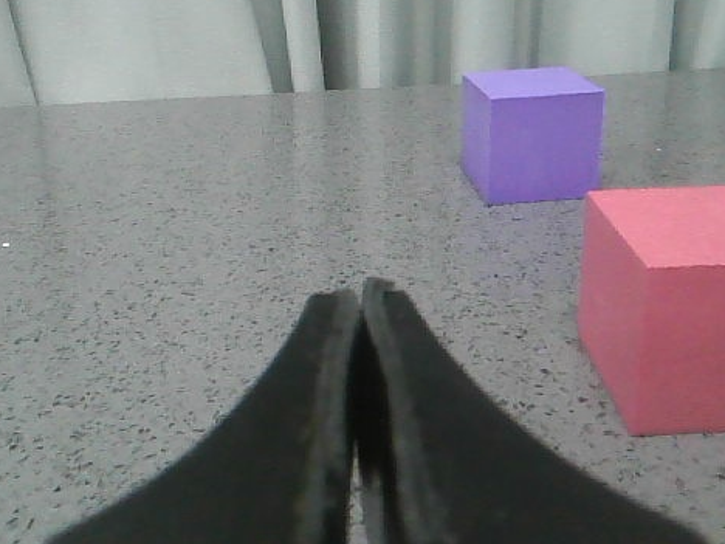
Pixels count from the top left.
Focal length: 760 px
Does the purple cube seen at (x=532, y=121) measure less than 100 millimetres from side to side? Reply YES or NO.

YES

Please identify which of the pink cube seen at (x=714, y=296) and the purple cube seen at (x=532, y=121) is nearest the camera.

pink cube

